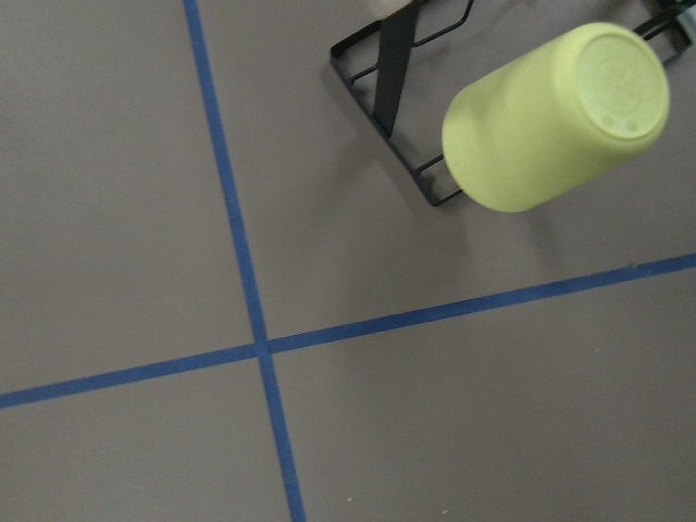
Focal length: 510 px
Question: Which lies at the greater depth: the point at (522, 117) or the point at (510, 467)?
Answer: The point at (510, 467) is the more distant one.

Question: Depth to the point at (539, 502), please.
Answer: The camera is 0.349 m from the point at (539, 502).

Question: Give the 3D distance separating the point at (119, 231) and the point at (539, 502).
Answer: It's about 0.349 m.

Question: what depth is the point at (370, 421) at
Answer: Estimated at 0.350 m.

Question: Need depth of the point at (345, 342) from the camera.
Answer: 0.353 m, roughly.

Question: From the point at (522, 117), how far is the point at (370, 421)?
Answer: Somewhere around 0.226 m.

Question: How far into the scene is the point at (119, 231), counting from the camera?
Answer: It's roughly 0.356 m from the lens.

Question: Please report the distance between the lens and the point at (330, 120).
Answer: About 0.359 m.

